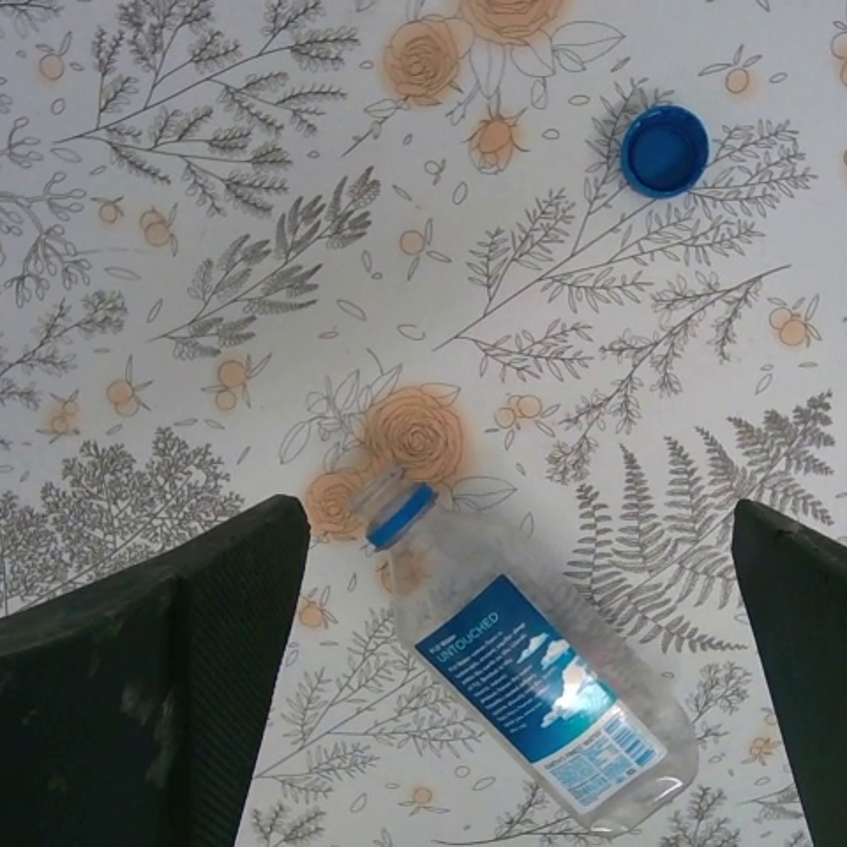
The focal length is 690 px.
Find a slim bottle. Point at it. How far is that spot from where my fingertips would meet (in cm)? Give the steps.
Where the fingertips would meet: pixel (516, 512), depth ≈ 14.9 cm
Slim bottle: pixel (491, 618), depth ≈ 23.3 cm
Ahead = object depth - fingertip depth = 23.3 - 14.9 = 8.4 cm
Right of the fingertips ≈ -0.8 cm
Down from the fingertips ≈ 4.6 cm
Distance = √(ahead² + right² + down²) = √(8.4² + (-0.8)² + 4.6²) = 9.6 cm
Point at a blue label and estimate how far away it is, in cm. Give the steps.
Pixel: (500, 652)
Edge pixels: (460, 611), (578, 738)
Apparent size = √((578 - 460)² + (738 - 611)²) = 173 px
Physical size ≈ 6.2 cm
Depth = focal length · physical size / apparent size = 690 · 6.2 / 173 = 24.7 cm
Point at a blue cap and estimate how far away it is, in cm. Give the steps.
Pixel: (664, 142)
Edge pixels: (665, 106), (665, 196)
Apparent size = 196 - 106 = 90 px
Physical size ≈ 3.0 cm
Depth = focal length · physical size / apparent size = 690 · 3.0 / 90 = 23.0 cm
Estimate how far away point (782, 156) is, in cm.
25.3
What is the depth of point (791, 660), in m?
0.115
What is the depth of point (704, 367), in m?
0.269
